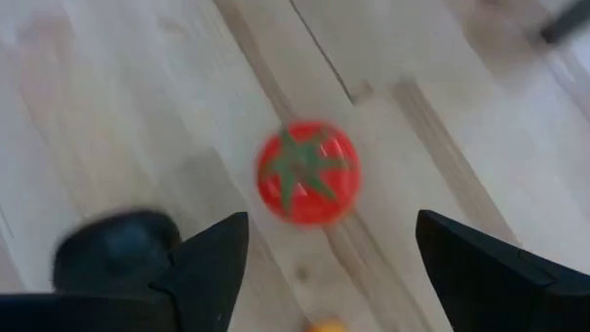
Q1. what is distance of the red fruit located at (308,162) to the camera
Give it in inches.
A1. 5.8

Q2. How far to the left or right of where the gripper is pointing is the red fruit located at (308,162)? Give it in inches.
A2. left: 0.5

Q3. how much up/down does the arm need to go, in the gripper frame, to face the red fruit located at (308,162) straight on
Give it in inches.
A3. up: 0.4

